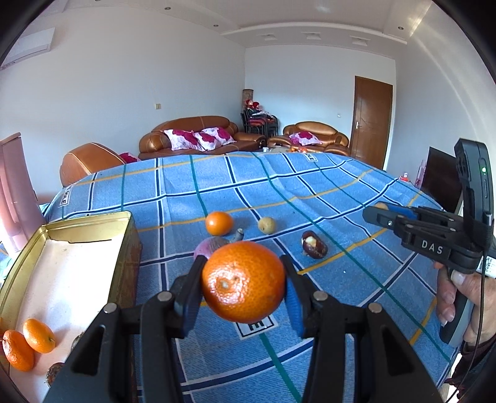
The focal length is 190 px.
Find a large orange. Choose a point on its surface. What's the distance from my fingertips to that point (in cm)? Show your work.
Where the fingertips would meet: pixel (242, 261), depth ≈ 13.1 cm
Large orange: pixel (243, 277), depth ≈ 8.5 cm
Ahead = object depth - fingertip depth = 8.5 - 13.1 = -4.6 cm
Right of the fingertips ≈ 0.1 cm
Down from the fingertips ≈ -0.4 cm
Total distance = √(ahead² + right² + down²) = √((-4.6)² + 0.1² + (-0.4)²) = 4.6 cm
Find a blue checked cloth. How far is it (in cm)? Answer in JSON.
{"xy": [226, 361], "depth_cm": 11.7}
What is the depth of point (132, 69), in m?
1.690
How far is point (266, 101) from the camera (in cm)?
386.0
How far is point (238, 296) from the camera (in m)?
0.082
